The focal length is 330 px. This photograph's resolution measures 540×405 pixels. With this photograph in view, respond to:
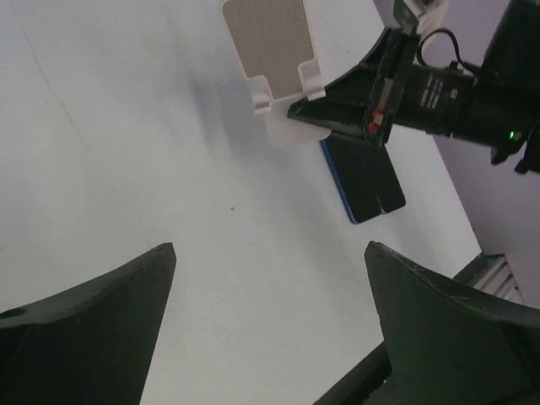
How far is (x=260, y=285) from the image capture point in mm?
394

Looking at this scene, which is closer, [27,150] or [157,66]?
[27,150]

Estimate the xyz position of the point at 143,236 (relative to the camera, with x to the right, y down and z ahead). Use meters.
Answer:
(-0.132, 0.032, 0.336)

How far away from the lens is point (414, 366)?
9.9 centimetres

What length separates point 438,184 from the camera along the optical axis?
68.3 cm

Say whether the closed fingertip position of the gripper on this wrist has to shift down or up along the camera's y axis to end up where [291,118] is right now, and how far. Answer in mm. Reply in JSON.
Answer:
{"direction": "up", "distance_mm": 108}

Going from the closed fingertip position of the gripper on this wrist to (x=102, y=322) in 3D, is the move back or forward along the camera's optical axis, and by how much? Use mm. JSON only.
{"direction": "back", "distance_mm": 61}

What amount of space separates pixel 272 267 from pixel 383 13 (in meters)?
0.707

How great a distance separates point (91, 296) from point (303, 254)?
367 millimetres

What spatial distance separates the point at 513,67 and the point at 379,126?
109mm

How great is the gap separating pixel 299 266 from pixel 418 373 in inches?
13.31

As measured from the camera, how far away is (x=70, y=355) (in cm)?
7.5

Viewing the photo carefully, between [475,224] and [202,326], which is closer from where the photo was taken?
[202,326]

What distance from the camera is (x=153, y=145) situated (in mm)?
368

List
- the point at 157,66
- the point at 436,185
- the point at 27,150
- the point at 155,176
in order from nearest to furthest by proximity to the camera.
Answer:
the point at 27,150, the point at 155,176, the point at 157,66, the point at 436,185

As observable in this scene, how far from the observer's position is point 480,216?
74.5 cm

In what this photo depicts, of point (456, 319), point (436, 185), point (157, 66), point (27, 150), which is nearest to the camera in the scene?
point (456, 319)

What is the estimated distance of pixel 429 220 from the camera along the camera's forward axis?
0.629 metres

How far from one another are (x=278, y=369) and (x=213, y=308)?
107 mm

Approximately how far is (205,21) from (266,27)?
0.257m

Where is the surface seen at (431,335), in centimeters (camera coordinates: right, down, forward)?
(4.3, 3.5, 8.8)

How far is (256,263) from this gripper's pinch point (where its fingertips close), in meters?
0.256

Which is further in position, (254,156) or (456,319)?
(254,156)

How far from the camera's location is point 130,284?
105 millimetres

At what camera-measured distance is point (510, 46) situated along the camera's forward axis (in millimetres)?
251

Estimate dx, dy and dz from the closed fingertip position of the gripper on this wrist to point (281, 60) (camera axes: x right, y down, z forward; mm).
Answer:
(9, -137, 120)

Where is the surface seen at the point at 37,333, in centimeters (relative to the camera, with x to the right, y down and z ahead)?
(-4.7, 2.5, 6.5)
